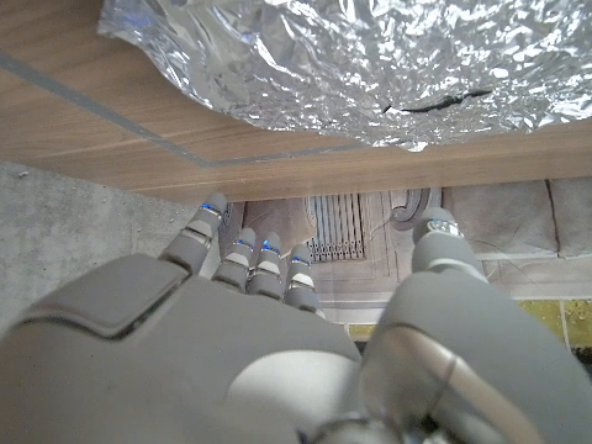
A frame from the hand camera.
How far from point (490, 89) is the foil at (405, 62), in centimetres? -> Around 7.2 cm, point to point.
